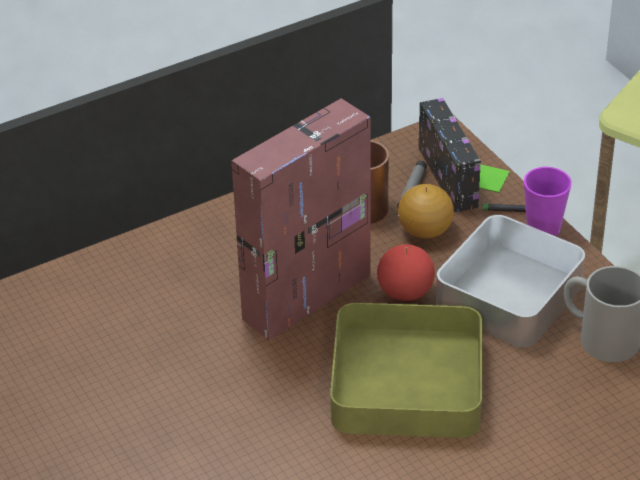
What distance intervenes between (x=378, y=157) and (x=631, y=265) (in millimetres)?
1394

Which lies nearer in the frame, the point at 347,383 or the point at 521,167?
the point at 347,383

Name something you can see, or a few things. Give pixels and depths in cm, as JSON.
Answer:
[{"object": "bin", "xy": [511, 278], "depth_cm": 253.0}, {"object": "tile", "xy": [492, 178], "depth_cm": 270.2}]

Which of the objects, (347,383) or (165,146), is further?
(165,146)

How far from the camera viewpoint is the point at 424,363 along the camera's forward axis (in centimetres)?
240.4

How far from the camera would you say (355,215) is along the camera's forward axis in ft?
8.017

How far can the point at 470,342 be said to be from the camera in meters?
2.433

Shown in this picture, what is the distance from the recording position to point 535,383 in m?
2.376

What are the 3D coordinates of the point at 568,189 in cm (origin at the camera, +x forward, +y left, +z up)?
(254.0, -36.0, 7.3)

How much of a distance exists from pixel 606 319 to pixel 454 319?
21.4cm

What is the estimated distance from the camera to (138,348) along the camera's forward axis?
244.1 cm

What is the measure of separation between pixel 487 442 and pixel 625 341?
24.7cm

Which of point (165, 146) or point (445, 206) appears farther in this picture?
point (165, 146)

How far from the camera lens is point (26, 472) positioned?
2.273 m

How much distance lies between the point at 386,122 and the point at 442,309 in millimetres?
709

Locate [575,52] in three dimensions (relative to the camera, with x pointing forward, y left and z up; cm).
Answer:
(447.9, -65.3, 47.9)

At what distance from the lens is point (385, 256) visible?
8.129ft

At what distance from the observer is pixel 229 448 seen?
229.8 cm
